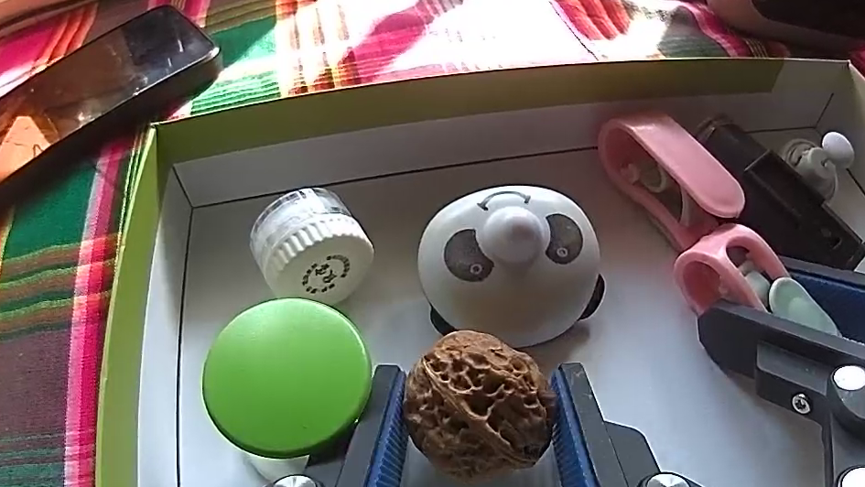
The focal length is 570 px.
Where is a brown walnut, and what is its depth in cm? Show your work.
Position in the image: (479, 402)
Endpoints: (410, 372), (547, 447)
Size in the image = √((547 − 410)² + (447 − 372)²) = 156 px
Physical size ≈ 3.1 cm
Depth = focal length × physical size ÷ size in the image = 570 × 3.1 ÷ 156 = 11.3 cm
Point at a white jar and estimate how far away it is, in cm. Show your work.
Position in the image: (311, 249)
Endpoints: (265, 281), (354, 218)
Size in the image = √((354 − 265)² + (281 − 218)²) = 109 px
Physical size ≈ 2.6 cm
Depth = focal length × physical size ÷ size in the image = 570 × 2.6 ÷ 109 = 13.6 cm
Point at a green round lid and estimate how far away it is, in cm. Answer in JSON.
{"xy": [286, 373], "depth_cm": 9.9}
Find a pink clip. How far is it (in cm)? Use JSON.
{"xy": [652, 158], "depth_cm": 16.0}
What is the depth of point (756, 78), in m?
0.173
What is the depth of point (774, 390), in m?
0.113
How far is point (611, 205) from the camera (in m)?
0.169
